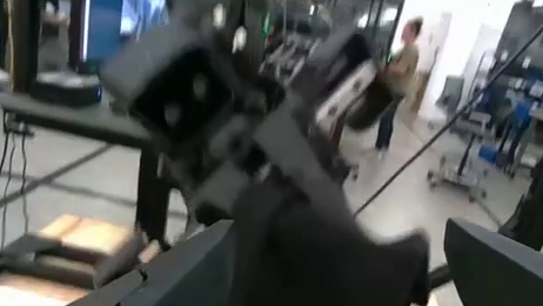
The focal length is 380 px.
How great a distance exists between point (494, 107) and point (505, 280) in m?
5.155

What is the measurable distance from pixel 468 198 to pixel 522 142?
3.930 feet

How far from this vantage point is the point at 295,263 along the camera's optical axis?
143 mm

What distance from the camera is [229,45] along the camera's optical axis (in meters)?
0.191

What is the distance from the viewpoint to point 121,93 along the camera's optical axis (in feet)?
0.574

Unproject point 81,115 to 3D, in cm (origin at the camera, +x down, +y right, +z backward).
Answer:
(-8.3, -42.8, -90.1)

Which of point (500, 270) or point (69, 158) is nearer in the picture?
point (500, 270)

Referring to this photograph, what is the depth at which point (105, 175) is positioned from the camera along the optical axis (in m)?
2.829

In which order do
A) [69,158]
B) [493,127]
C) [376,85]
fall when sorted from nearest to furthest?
[376,85], [69,158], [493,127]

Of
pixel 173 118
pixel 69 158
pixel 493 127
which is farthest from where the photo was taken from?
pixel 493 127

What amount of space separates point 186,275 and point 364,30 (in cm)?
18.0

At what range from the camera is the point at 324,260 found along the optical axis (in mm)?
142

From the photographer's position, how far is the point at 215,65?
0.606 feet

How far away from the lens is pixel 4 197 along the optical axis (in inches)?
92.59

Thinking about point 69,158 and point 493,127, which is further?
point 493,127

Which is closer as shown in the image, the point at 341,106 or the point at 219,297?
the point at 219,297

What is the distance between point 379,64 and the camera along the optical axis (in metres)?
0.218

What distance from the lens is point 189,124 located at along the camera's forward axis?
7.35 inches

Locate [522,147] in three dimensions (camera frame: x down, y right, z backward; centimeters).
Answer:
(-6.8, 303.7, -435.2)

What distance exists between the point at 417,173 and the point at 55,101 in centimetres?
409.1

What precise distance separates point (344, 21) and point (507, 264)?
0.162 m

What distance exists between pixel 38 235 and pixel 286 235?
2.134ft

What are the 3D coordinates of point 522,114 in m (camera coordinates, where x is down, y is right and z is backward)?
(-0.461, 3.003, -4.314)
